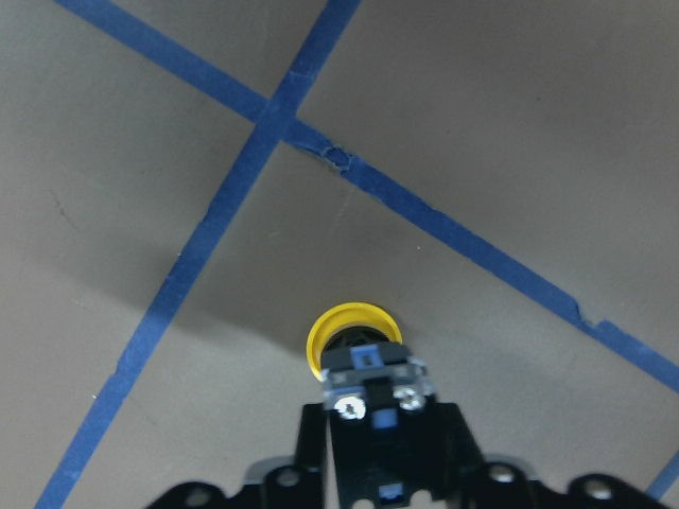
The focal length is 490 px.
At which pixel can you see the yellow button, and how far away, in m? If something is missing from the image, reply "skip".
Answer: (351, 315), 0.198m
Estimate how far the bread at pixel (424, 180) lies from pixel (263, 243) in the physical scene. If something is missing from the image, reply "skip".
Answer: skip
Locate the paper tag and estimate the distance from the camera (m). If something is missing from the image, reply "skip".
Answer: skip
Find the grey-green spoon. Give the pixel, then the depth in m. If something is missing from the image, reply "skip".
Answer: skip
